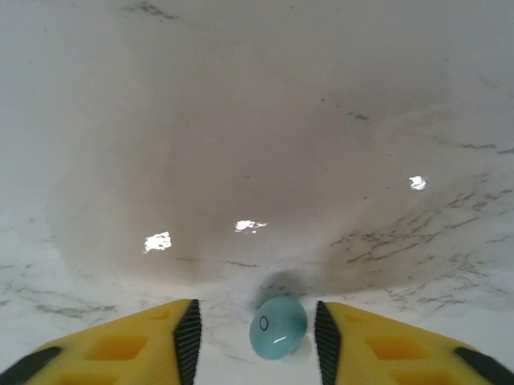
Input: Determine the physical width of the small teal pebble-shaped plastic earbud located at (279,324). Answer in inches. Answer in JSON.
Output: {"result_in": 0.6}
Input: How far does the small teal pebble-shaped plastic earbud located at (279,324) lie from the point of view of this shot, in inches? Answer in JSON.
Output: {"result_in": 3.6}
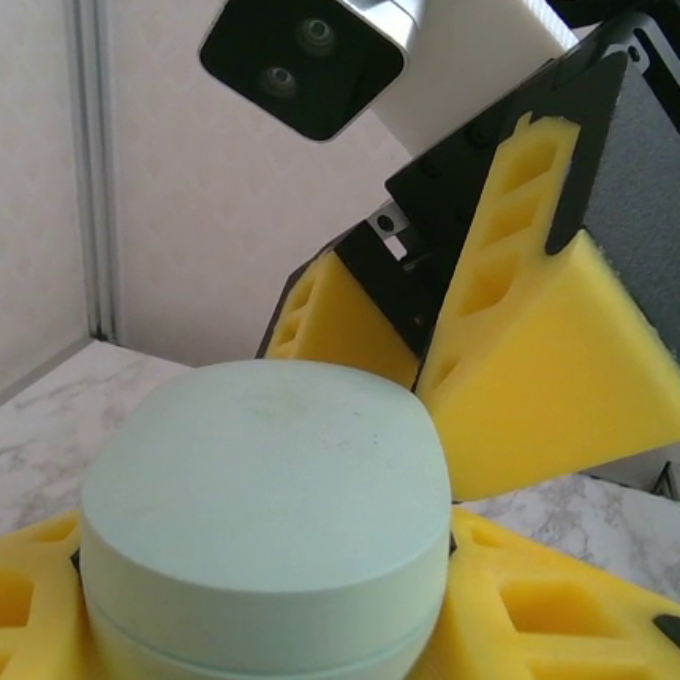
Input: Determine the physical width of the lid located at (264,533). Answer in inches. Answer in JSON.
Output: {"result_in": 1.6}
Input: How far does the lid located at (264,533) lie from the point of view of this shot, in inches? Answer in JSON.
Output: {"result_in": 2.5}
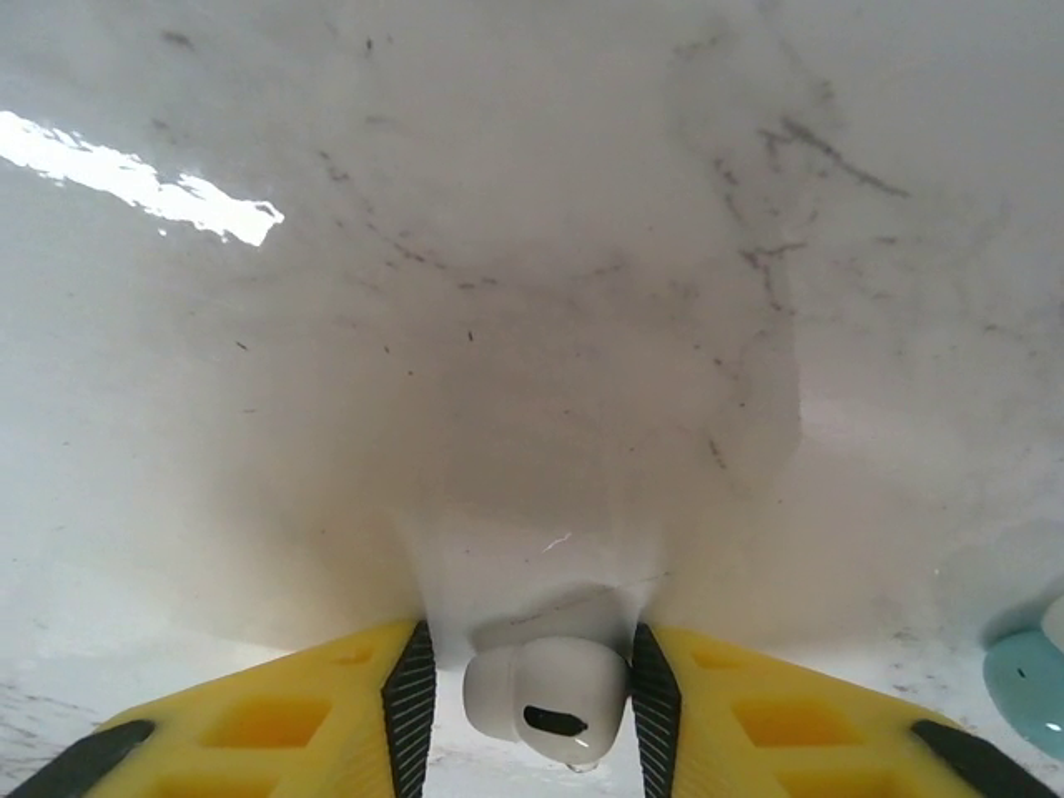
Input: Determine the physical width of the white earbud located at (552,694). Answer in inches. Answer in JSON.
Output: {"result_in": 0.5}
Input: How far does the white earbud located at (552,694) lie from the point of view of this shot, in inches? Answer in JSON.
Output: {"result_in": 3.2}
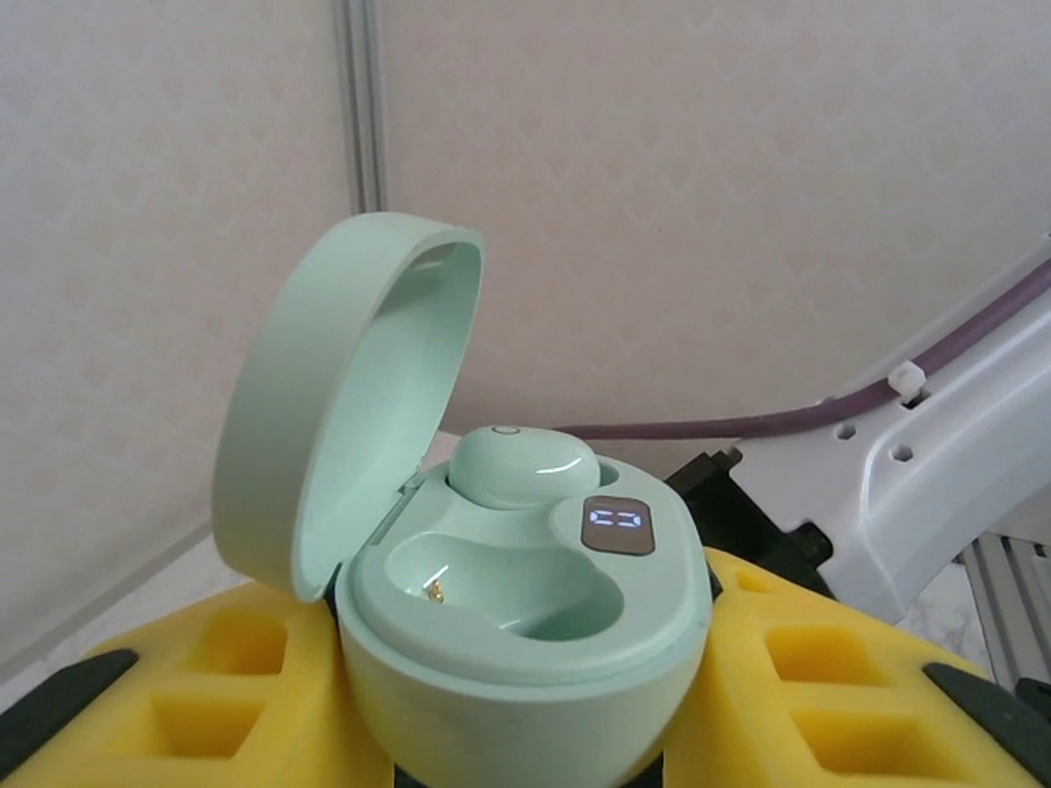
Input: How far does the lid located at (367,426) lie from the point of view of this shot, in inches? Answer in JSON.
Output: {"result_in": 3.7}
